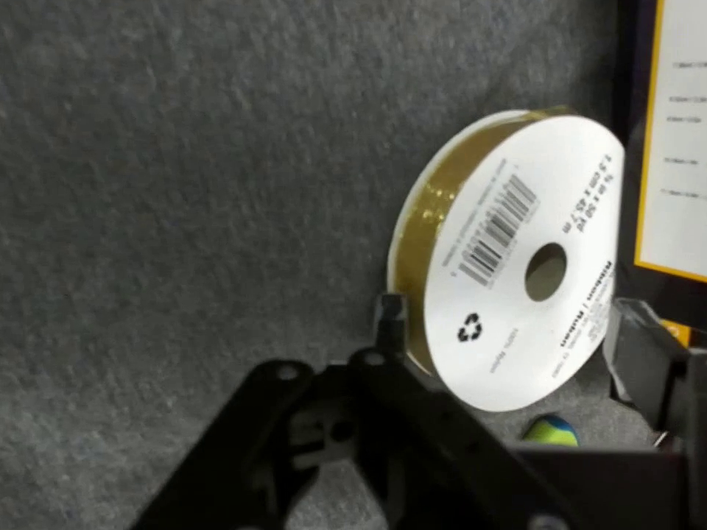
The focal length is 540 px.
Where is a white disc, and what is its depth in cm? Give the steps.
Pixel: (510, 343)
Edges: (507, 409), (535, 123)
Size in pixels = sqrt((535 - 507)^2 + (409 - 123)^2) = 287 px
Actual size ≈ 9.5 cm
Depth = focal length * actual size / size in pixels = 540 * 9.5 / 287 = 17.9 cm
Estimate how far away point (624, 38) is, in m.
0.19
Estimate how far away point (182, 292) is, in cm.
13.5
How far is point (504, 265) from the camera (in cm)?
16.3
